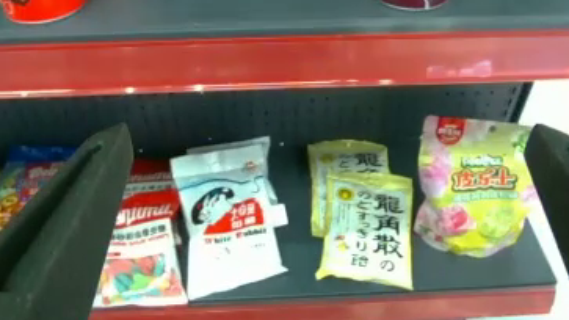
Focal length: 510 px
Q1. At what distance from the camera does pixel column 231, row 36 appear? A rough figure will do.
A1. ~16 in

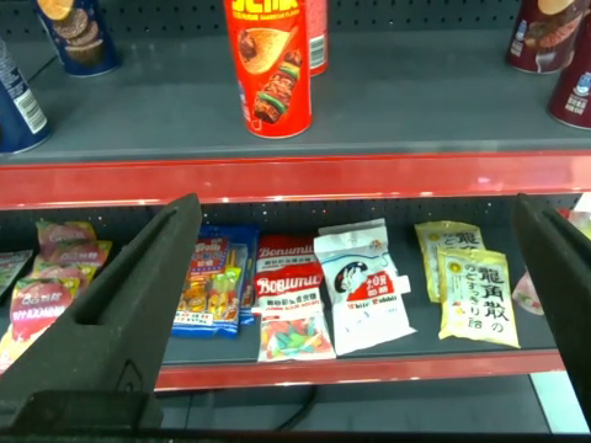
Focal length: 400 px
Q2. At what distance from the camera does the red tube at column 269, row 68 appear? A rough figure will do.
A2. ~13 in

